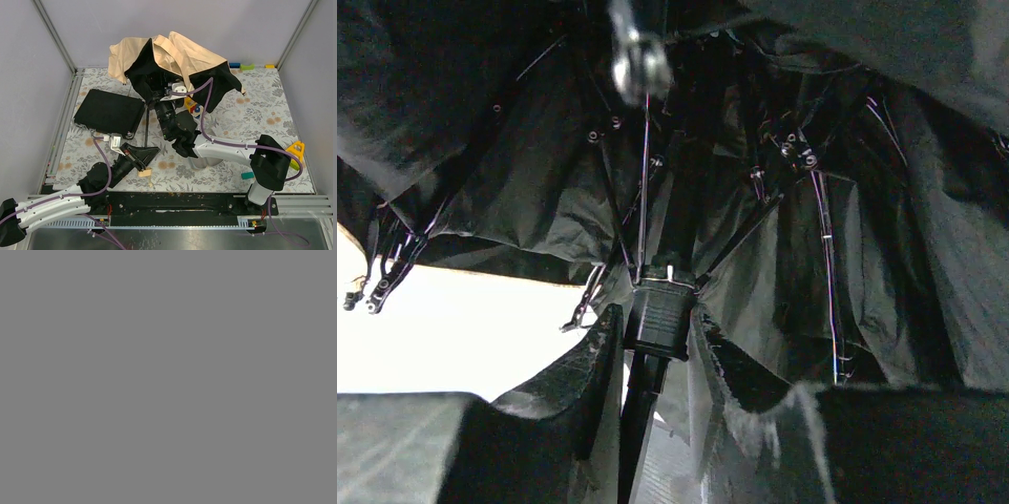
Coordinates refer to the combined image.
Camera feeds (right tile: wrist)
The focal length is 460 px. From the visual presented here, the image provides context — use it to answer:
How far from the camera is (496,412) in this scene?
3.2 cm

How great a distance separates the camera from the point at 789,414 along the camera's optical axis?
0.034 metres

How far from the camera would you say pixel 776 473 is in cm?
3.0

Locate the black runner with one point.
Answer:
(660,316)

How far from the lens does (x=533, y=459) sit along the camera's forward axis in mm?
30

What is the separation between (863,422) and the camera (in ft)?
0.106

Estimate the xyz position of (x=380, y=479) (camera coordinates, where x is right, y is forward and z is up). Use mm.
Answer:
(-20, 29, -15)

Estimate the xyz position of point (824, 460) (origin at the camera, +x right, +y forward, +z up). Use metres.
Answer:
(0.010, 0.030, -0.014)

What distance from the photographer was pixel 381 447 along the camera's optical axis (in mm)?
31

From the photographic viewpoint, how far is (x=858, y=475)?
3.0 cm

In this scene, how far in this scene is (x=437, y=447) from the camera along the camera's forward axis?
3.1cm

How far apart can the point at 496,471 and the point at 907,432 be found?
2.8cm
